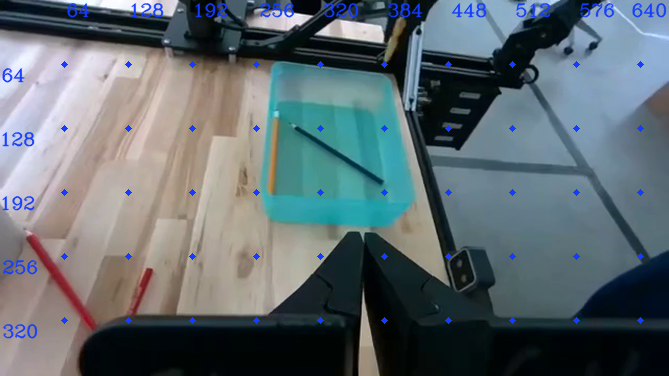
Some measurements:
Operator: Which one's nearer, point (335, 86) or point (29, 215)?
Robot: point (29, 215)
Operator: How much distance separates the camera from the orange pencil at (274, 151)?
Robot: 0.499 meters
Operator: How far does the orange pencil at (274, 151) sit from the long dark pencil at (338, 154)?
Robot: 0.095 meters
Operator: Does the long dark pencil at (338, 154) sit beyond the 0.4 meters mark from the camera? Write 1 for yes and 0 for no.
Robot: 1
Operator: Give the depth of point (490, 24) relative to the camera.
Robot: 2.980 meters
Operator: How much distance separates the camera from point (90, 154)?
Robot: 0.444 meters
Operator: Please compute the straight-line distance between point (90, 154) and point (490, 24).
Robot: 3.368 meters
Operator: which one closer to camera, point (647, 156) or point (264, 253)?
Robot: point (264, 253)
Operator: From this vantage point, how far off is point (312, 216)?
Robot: 0.424 meters
